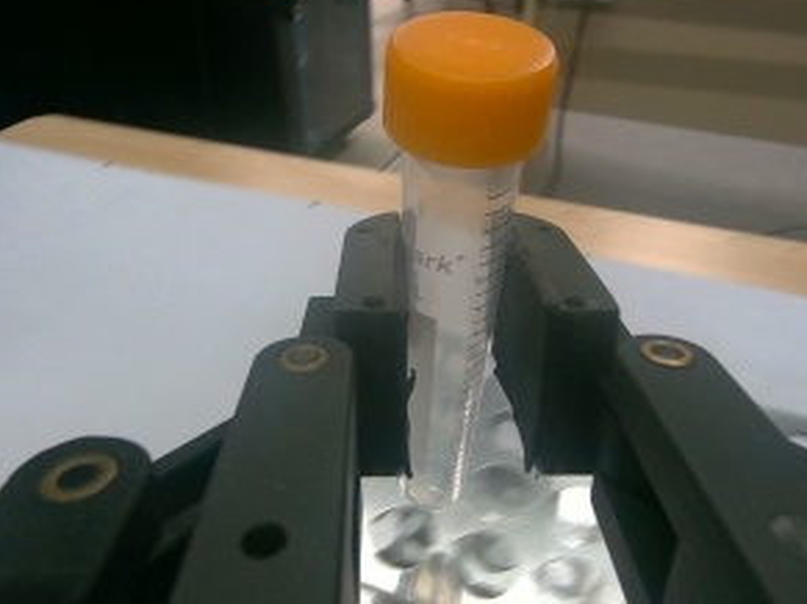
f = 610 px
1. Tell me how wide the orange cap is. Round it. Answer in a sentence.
The width across the orange cap works out to 0.02 m.
